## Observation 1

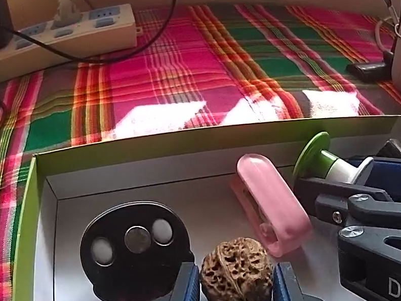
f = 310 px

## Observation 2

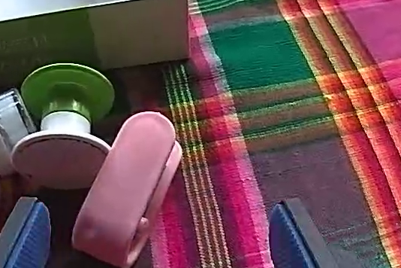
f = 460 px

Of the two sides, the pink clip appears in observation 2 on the left.
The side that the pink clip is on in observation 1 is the right.
